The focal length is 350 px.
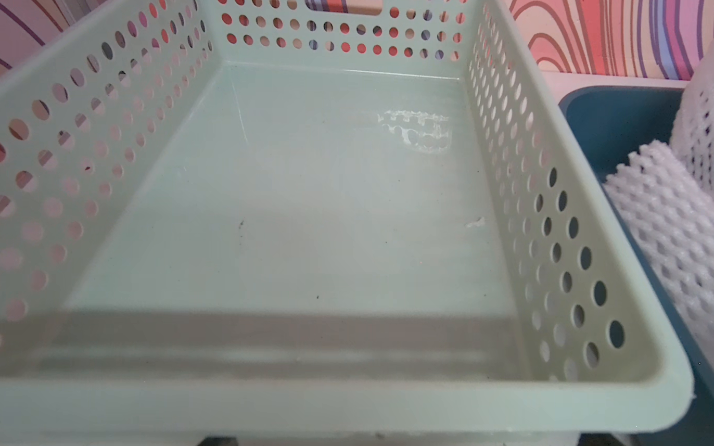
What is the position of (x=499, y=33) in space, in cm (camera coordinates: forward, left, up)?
(24.0, -10.1, 12.3)

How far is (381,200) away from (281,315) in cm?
9.5

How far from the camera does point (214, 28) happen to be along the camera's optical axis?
33.7 centimetres

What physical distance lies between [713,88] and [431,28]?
211 mm

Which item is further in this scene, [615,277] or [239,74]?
[239,74]

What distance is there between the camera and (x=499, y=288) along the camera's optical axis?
0.19 meters

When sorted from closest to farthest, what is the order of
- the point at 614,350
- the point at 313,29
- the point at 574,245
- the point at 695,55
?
the point at 614,350, the point at 574,245, the point at 313,29, the point at 695,55

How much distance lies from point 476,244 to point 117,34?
0.810ft

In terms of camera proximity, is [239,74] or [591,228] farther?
[239,74]

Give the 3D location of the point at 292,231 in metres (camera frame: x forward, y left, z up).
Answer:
(0.222, 0.038, -0.006)

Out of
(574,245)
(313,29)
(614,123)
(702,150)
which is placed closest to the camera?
(574,245)

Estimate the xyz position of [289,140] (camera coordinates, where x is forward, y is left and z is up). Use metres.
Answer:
(0.281, 0.048, 0.057)

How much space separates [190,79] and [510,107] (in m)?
0.25

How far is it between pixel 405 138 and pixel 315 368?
0.595 feet

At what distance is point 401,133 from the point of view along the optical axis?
286 millimetres

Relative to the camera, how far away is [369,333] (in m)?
0.18

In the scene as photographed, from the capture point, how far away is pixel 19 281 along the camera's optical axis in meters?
0.17

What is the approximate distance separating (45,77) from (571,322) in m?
0.26

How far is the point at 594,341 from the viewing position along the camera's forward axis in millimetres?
113

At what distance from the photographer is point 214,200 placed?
0.24 meters

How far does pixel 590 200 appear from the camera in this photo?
0.406 ft

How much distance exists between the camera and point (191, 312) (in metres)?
0.19

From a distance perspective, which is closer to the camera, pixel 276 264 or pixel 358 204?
pixel 276 264
